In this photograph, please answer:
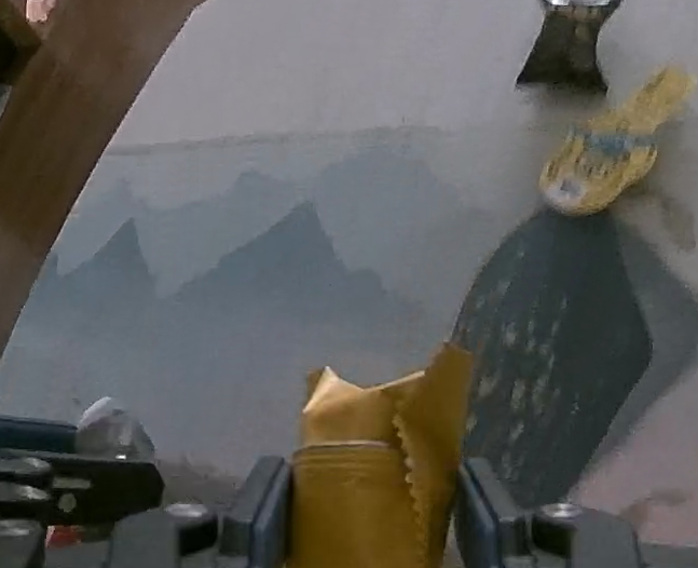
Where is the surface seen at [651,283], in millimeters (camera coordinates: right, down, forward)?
(153, 0, 388)

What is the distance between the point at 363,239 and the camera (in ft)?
1.53

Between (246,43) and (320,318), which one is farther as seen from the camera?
(246,43)

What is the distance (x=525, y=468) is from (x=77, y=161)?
5.757ft

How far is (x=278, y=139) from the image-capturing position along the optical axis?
536 millimetres

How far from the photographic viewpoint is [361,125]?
20.31 inches

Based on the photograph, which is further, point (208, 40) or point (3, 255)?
point (3, 255)

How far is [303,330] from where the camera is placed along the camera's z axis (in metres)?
0.45

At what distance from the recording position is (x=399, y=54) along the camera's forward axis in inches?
21.24

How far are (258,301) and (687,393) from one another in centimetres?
24.6

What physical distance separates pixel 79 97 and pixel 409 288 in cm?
186.4

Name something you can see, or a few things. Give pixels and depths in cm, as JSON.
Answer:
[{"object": "orange packet", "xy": [377, 495], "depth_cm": 13.2}]

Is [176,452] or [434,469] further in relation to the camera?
[176,452]

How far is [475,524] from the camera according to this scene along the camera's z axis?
0.372 ft

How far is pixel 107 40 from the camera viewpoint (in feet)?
7.14

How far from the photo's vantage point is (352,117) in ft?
1.72

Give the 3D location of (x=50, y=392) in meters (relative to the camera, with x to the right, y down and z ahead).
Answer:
(-0.194, 0.070, 0.495)

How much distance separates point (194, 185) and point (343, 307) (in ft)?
0.53
